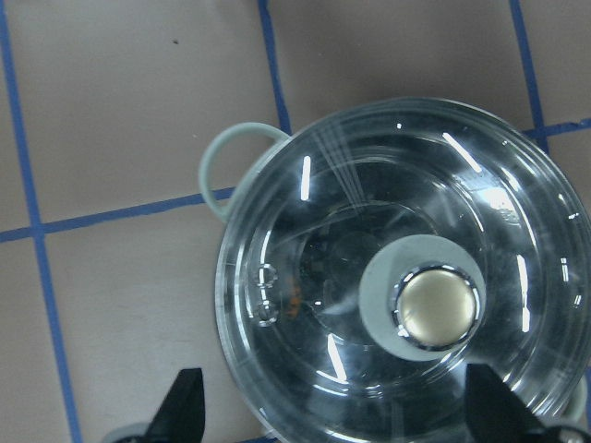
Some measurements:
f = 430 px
Prompt: How far must I translate sideways so my jaws align with the pot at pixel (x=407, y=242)? Report lengths in centimeters. Reply in plain English.
Response: Roughly 4.8 cm to the right for the pot.

Prompt: In the image seen by the wrist camera, must the arm shift upward or downward to aim at the pot? Reply in plain English.
Response: It has to go up to point at the pot.

Prompt: What is the remaining forward travel for the fingers to reach the pot? Report lengths in centimeters. Reply in plain English.
Response: Around 8.5 cm to go.

